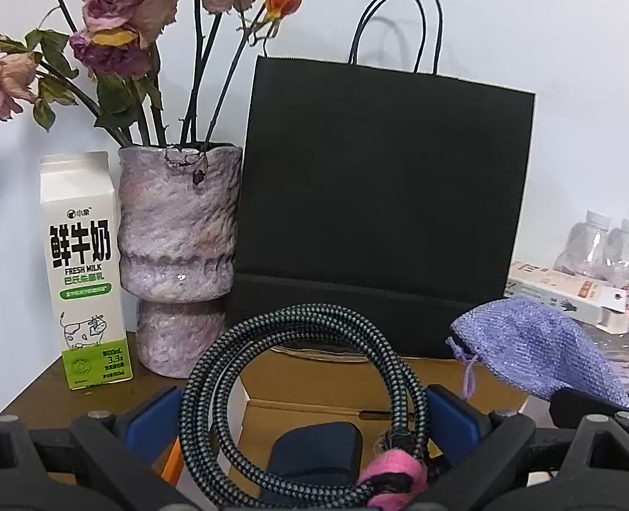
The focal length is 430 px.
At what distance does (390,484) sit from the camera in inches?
4.25

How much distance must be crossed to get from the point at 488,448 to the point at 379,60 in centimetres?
44.0

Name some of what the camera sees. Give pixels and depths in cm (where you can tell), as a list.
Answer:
- open cardboard box (323,383): 38.5 cm
- milk carton (84,272): 35.3 cm
- pink tie (396,461)
- dark blue case (315,454): 28.2 cm
- black paper bag (386,204): 36.4 cm
- pouch (533,352): 18.0 cm

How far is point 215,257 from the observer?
393mm

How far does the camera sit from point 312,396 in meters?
0.390

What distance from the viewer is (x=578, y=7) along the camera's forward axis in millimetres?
387

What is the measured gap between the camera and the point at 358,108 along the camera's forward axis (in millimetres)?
349

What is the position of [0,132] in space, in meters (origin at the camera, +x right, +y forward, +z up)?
(-0.453, 0.476, 0.191)

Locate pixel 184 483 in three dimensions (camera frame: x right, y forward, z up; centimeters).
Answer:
(-7.6, 21.5, -13.3)

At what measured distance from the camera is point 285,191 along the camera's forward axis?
0.369 metres

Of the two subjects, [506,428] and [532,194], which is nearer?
[506,428]

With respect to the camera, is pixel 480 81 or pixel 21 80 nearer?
pixel 21 80

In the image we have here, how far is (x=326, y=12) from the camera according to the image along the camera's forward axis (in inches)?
16.60

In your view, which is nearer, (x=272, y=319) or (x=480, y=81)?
(x=272, y=319)

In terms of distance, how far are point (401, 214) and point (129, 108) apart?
266mm

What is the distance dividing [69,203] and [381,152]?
0.911 ft

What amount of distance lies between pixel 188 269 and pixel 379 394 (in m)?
0.216

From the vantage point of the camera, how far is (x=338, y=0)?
0.417 m
